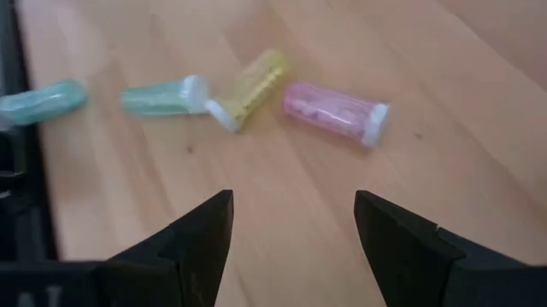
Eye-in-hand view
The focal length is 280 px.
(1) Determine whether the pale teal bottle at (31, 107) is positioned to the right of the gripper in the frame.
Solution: no
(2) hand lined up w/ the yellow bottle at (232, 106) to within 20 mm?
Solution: no
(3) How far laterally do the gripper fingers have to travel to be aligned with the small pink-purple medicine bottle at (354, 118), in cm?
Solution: From here, 4 cm right.
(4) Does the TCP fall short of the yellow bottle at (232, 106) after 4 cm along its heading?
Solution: yes
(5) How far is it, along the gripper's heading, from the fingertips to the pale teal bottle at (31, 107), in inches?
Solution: I'd say 5 in.
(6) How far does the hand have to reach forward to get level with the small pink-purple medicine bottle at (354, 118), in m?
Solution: The small pink-purple medicine bottle at (354, 118): 0.06 m.
